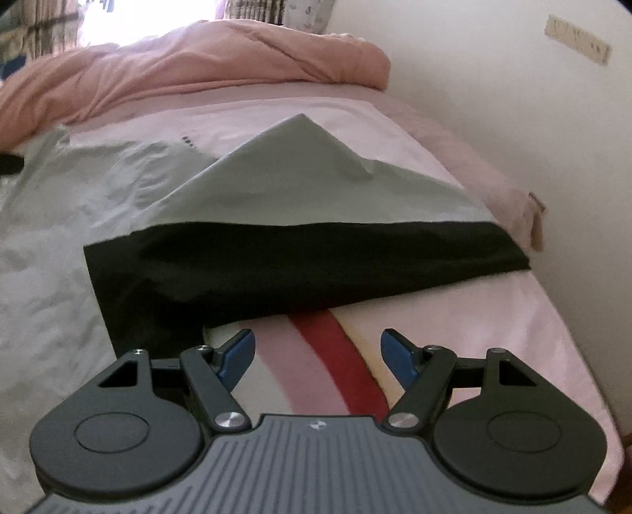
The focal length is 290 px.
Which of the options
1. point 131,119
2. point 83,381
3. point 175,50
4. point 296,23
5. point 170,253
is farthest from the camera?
point 296,23

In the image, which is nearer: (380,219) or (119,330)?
(119,330)

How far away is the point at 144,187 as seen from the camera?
0.233 m

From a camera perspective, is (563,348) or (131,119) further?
(131,119)

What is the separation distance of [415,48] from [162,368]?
1534 millimetres

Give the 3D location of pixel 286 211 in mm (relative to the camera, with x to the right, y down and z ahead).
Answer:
(-24, -43, 233)

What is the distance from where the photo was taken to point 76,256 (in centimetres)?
17.6

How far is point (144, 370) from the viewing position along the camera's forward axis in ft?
0.234

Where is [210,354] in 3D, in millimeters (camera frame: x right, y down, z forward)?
(-37, 30, 94)

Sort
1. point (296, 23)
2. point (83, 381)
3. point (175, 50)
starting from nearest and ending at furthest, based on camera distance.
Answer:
point (83, 381) → point (175, 50) → point (296, 23)

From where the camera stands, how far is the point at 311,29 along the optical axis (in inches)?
65.58

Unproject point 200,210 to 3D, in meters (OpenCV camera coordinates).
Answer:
(-0.086, -0.041, 0.205)

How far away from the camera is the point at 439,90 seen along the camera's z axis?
40.83 inches

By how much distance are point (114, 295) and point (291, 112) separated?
0.376 meters

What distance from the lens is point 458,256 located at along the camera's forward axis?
0.248 meters

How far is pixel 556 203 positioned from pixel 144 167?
107.4cm

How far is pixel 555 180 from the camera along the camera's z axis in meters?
0.708

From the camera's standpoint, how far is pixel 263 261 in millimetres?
198

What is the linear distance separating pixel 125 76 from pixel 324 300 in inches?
25.04

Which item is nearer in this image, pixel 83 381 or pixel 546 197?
pixel 83 381

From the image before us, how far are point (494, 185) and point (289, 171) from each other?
34.5 cm

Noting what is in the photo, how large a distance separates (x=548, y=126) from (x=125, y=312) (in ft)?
3.685

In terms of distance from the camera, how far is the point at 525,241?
0.429m
